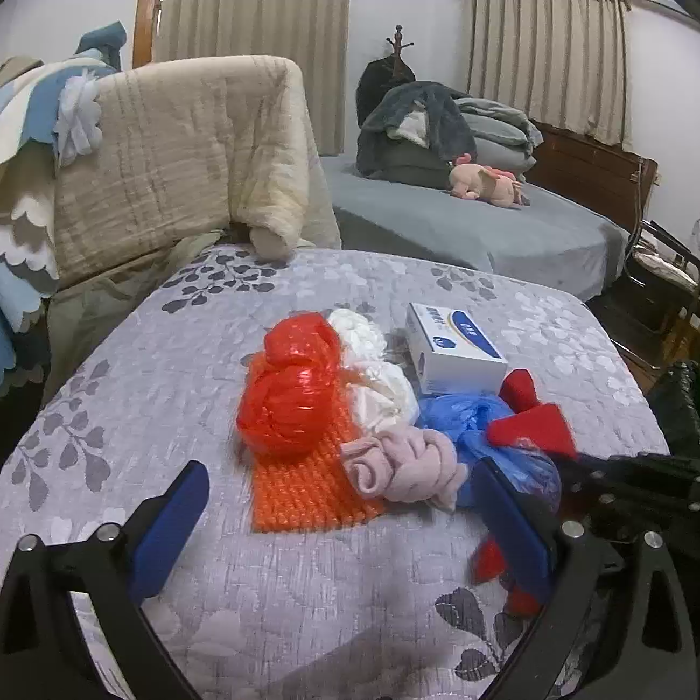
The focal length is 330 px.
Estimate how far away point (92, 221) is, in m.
0.30
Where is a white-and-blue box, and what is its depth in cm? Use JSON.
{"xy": [455, 358], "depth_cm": 19.8}
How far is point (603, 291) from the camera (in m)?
1.31
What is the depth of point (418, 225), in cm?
72.4
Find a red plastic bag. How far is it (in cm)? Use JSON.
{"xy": [285, 412], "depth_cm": 16.5}
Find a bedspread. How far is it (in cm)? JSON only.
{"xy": [368, 611], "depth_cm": 12.9}
